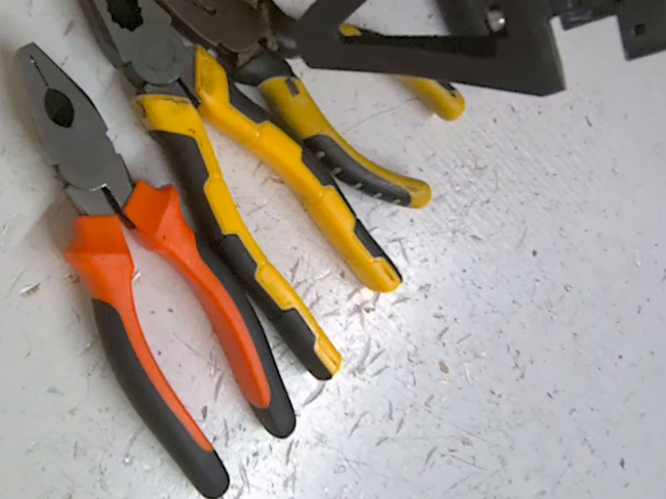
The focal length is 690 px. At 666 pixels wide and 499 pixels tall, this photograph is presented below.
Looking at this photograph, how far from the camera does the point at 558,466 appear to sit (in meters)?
0.351

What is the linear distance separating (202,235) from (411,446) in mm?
129

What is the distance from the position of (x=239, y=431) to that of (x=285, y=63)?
0.133 m

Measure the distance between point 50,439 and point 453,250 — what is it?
0.183 meters

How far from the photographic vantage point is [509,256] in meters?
0.334

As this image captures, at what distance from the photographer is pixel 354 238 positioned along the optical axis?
27.3 cm

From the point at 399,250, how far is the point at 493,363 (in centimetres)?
6.9

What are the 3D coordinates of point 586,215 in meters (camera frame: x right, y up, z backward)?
(0.114, 0.016, -0.357)

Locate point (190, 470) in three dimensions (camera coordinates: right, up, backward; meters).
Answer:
(-0.052, -0.074, -0.245)

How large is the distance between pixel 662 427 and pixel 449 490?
0.130 m

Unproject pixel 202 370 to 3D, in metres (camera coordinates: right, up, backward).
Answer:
(-0.051, -0.043, -0.258)

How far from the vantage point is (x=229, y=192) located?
0.245 metres

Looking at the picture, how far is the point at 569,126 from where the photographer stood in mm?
350

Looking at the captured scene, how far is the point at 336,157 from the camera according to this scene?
269mm

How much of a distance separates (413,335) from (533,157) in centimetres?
9.8

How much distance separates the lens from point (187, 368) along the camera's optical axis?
0.255 meters

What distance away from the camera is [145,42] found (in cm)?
22.8

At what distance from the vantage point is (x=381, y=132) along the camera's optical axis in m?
0.297
